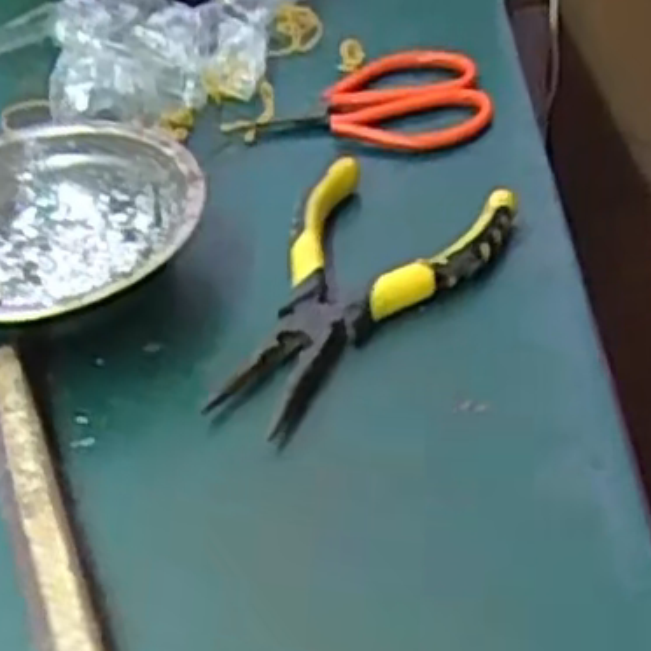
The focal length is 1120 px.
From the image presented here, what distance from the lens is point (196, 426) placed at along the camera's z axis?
40.0 cm

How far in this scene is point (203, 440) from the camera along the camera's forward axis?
0.395 meters

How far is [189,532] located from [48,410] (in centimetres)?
8.2

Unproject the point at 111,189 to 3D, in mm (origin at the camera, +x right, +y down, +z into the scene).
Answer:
(-93, -58, 482)

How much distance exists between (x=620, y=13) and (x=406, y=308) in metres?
0.557

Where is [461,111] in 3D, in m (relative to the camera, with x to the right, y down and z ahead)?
(0.060, -0.095, 0.508)

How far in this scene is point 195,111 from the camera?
52.4cm

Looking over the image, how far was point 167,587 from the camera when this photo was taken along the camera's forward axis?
0.353 metres

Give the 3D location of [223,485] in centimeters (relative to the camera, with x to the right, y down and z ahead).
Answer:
(-3.5, 5.5, 38.0)

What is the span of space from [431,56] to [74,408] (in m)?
0.242

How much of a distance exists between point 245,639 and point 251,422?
8.5cm

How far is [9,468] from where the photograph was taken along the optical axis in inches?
14.72

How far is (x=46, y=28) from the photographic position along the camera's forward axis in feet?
1.899

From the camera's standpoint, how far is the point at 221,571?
1.168 ft

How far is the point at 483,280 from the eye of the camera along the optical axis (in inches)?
17.24

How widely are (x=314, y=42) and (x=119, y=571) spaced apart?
0.306m

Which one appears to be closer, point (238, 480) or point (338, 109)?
point (238, 480)

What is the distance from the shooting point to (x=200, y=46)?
544 millimetres

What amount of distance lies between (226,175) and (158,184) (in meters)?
0.047
